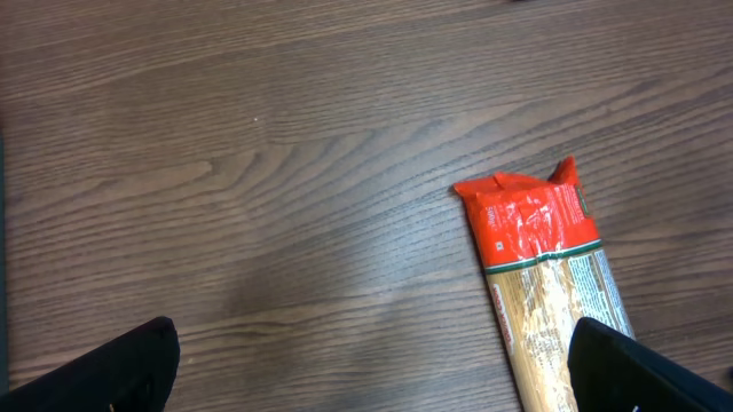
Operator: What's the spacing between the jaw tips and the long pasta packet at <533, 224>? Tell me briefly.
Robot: 20 cm from the fingertips.
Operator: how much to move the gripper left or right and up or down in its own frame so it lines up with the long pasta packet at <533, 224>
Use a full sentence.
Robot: It's 11 cm right and 5 cm down in the gripper's frame.
